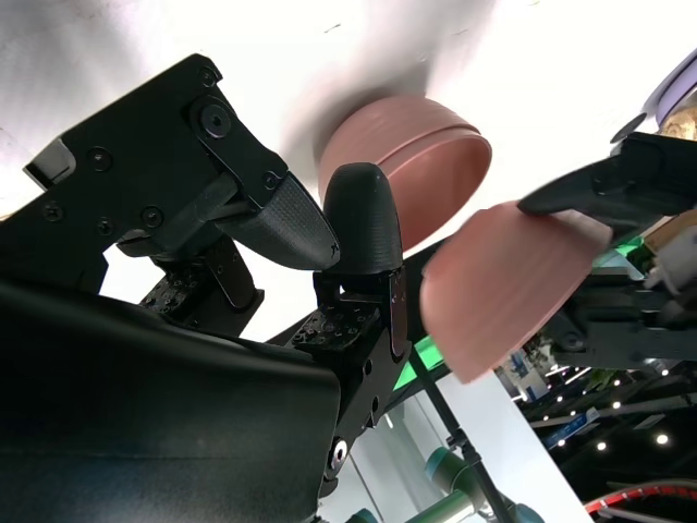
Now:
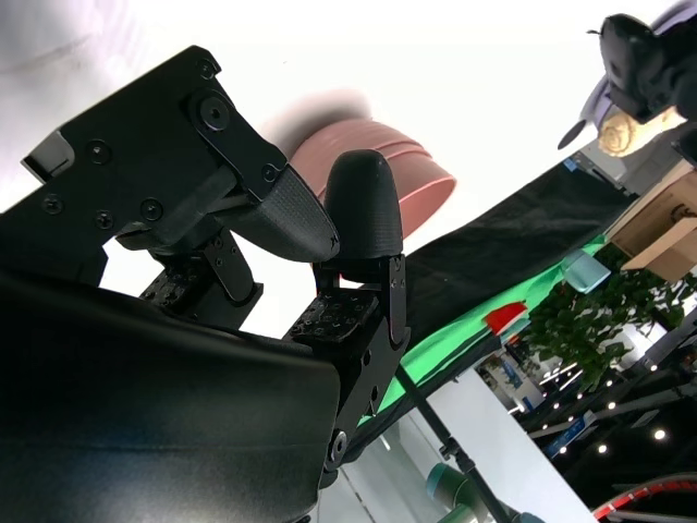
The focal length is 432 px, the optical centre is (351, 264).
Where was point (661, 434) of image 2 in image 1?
[664, 439]
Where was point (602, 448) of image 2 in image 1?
[602, 445]
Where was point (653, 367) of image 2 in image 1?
[665, 372]
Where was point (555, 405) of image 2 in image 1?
[559, 398]
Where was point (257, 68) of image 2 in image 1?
[308, 29]
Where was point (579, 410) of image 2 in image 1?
[583, 405]
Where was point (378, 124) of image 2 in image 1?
[429, 104]
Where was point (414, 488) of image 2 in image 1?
[413, 468]
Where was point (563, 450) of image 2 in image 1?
[561, 443]
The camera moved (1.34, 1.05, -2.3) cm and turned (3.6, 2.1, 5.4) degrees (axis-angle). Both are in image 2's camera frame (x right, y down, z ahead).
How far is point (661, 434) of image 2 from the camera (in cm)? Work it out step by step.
Same point in image 1: (664, 439)
Lens distortion: small
Without the rotation = (664, 439) rotated by (-3.6, -2.1, -5.4) degrees = (664, 436)
Shift in x = 664 - 661 = 3 px, too small to triangulate
Depth by eye ≈ 461.3 cm
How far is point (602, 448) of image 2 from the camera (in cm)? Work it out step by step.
Same point in image 1: (602, 445)
Lens distortion: small
Without the rotation = (602, 445) rotated by (-3.6, -2.1, -5.4) degrees = (605, 449)
Shift in x = 605 - 602 = 3 px, too small to triangulate
Depth by eye ≈ 491.2 cm
